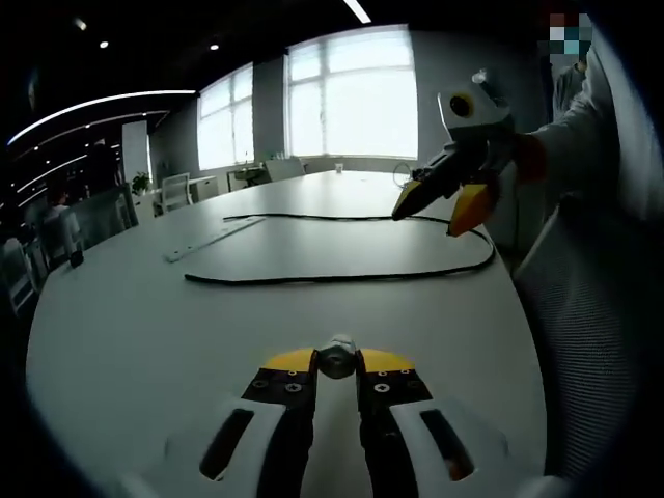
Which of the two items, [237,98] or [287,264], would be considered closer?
[287,264]

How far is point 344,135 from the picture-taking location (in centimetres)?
236.0

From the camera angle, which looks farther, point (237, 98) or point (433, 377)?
point (237, 98)

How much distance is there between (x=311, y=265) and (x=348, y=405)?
0.740ft

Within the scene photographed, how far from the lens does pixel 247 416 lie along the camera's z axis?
0.052m

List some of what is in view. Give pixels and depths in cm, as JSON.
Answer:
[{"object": "gland", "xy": [337, 357], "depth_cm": 10.5}]

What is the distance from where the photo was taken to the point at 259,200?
0.814m

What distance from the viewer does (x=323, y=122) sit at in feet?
7.935

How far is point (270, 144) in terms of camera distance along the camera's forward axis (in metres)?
2.823

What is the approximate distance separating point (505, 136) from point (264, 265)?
36.4cm

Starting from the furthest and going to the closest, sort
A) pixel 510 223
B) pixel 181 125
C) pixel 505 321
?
pixel 181 125
pixel 510 223
pixel 505 321

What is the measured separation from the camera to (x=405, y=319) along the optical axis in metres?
0.218

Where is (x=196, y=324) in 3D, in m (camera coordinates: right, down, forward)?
(-0.159, 0.083, 0.204)

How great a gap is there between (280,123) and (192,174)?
278.8 centimetres

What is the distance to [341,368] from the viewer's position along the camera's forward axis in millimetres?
105

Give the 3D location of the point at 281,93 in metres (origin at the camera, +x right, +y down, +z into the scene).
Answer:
(-0.764, -2.206, 2.442)

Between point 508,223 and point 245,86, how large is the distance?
167.26 inches

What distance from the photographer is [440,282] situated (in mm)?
278
